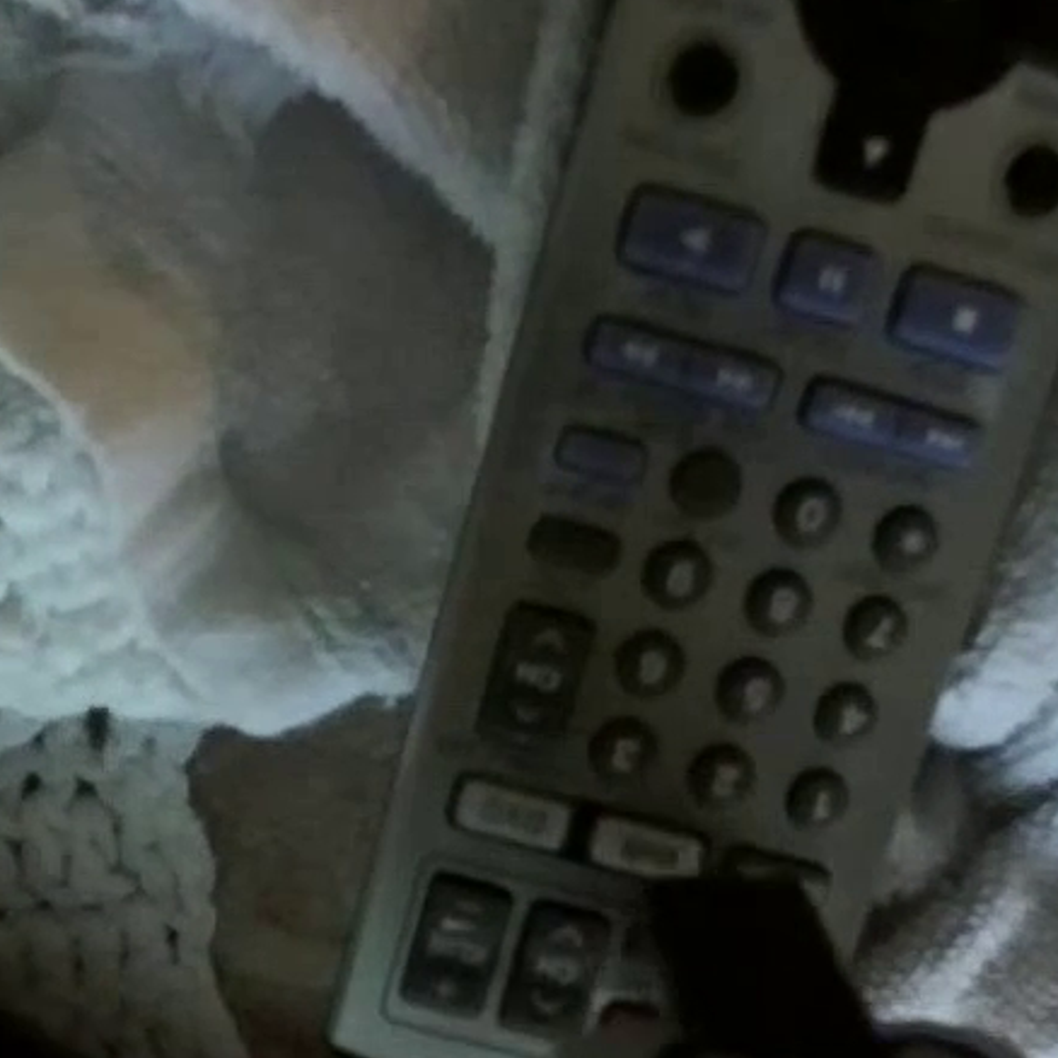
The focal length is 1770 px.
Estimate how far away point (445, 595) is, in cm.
16.8
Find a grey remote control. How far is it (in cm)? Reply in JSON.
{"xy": [885, 44], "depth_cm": 15.6}
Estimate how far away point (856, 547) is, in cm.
16.6
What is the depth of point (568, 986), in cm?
17.2
